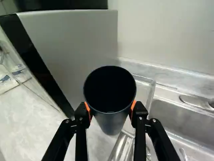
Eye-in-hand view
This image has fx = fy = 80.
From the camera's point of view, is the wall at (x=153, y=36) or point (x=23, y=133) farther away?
Probably the wall at (x=153, y=36).
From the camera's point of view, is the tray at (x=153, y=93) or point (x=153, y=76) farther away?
Probably point (x=153, y=76).
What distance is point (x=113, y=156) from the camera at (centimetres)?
Somewhere near 21.8 cm.
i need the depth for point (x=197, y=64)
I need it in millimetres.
Approximately 341 mm.
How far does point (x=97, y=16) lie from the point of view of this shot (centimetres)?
Close to 23.2 cm.
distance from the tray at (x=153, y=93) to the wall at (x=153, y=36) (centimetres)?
26.5 cm
